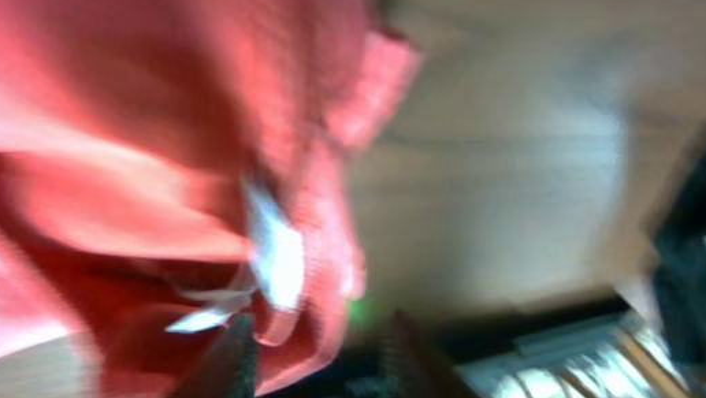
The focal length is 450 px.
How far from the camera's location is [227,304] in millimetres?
189

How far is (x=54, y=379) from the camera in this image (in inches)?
8.53

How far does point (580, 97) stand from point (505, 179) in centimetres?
5.0

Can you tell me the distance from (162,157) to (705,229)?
0.961 ft

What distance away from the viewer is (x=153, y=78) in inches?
5.37

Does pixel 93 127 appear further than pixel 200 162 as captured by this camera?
No

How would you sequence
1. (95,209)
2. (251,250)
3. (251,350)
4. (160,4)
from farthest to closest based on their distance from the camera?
1. (251,250)
2. (95,209)
3. (160,4)
4. (251,350)

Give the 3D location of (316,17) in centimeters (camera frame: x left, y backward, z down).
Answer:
(1.2, -14.2, -5.9)

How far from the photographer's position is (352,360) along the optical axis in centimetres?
29.5

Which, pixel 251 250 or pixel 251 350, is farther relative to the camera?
pixel 251 250

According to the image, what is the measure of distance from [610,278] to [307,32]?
0.988 feet

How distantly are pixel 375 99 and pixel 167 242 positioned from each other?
0.324 ft

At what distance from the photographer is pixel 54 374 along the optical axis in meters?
0.214

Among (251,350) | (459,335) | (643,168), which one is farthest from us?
(459,335)

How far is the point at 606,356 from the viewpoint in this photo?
1.242 feet

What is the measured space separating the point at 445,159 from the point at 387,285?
86 mm

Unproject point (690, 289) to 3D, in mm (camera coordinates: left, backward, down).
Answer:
(-210, -296, 56)

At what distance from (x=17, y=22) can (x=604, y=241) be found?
32.4 cm

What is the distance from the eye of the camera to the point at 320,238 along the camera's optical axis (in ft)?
0.635

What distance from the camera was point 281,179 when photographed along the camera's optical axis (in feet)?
0.557

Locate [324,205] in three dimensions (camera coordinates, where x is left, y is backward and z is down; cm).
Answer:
(1.2, -18.6, 0.3)

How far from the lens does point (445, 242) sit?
0.811 feet

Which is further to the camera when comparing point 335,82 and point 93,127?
point 335,82
